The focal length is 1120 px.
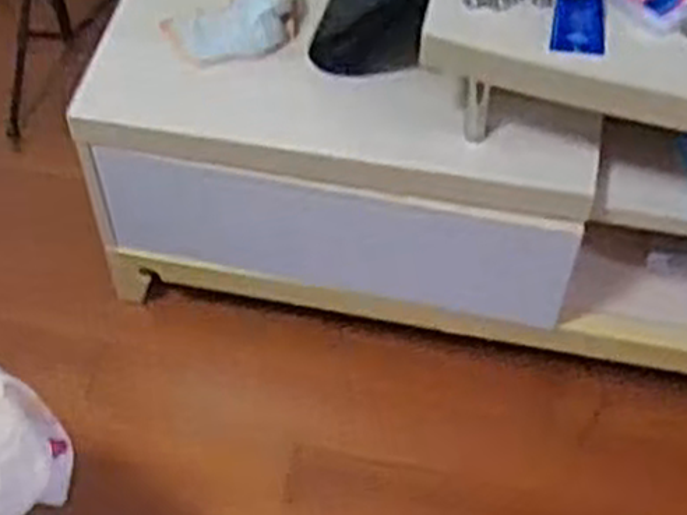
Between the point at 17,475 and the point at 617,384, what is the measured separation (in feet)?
2.61

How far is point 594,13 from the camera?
3.785ft

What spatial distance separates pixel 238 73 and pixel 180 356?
432mm

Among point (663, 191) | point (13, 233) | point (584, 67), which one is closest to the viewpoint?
point (584, 67)

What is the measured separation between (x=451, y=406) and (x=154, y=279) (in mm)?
440

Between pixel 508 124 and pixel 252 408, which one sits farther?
pixel 252 408

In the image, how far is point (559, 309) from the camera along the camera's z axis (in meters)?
1.45

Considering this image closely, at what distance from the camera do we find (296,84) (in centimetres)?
130.4

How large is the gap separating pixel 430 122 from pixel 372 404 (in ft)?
1.36

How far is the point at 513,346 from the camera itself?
146.7 cm

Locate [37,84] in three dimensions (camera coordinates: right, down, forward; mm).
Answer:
(-486, -275, 1773)

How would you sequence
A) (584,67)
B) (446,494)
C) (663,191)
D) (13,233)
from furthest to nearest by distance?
(13,233) > (446,494) > (663,191) > (584,67)

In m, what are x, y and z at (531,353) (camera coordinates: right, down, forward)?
(0.242, 0.125, 1.463)

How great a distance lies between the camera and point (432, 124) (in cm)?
128.0

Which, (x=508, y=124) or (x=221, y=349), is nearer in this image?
(x=508, y=124)

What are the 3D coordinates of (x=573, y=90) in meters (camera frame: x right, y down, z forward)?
(0.231, -0.168, 1.162)

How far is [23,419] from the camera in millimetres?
955

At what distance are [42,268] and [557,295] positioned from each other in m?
0.74

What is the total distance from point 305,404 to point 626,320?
43.3 cm

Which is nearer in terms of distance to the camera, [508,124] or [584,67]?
[584,67]

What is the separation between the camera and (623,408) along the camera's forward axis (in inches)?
56.57

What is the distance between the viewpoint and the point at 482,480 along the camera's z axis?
1.47 metres

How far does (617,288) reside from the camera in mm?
1467
